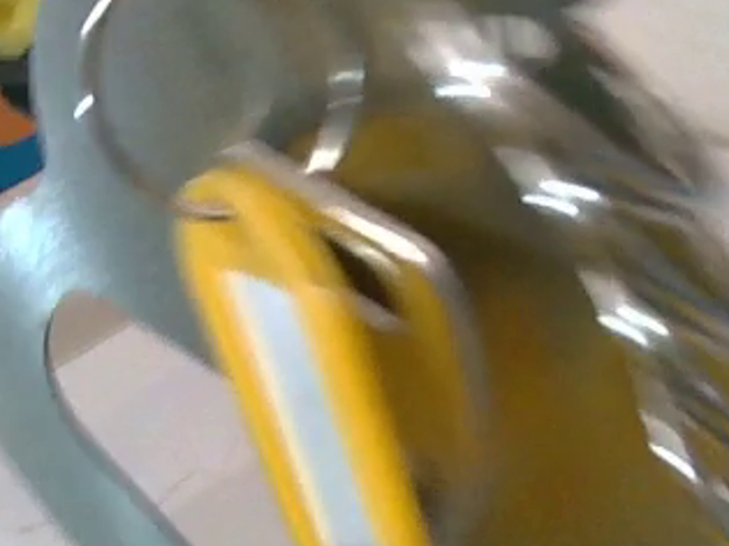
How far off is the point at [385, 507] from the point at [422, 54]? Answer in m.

About 0.032 m.

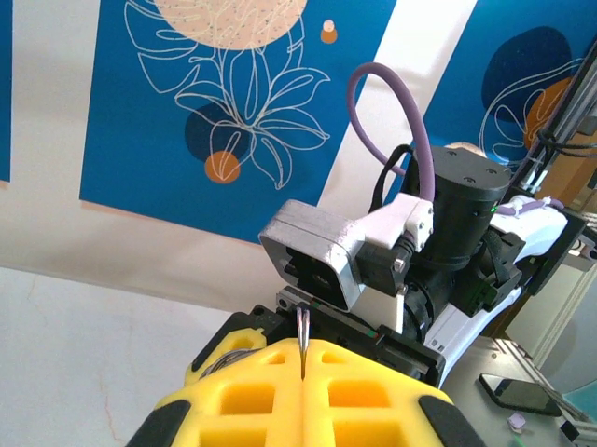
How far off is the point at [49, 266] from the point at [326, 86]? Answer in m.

About 0.620 m.

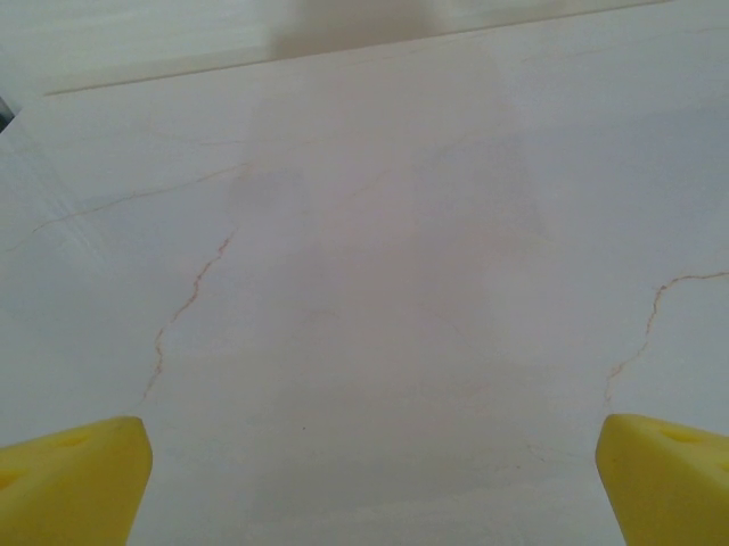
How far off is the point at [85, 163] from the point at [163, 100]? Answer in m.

About 0.086 m.

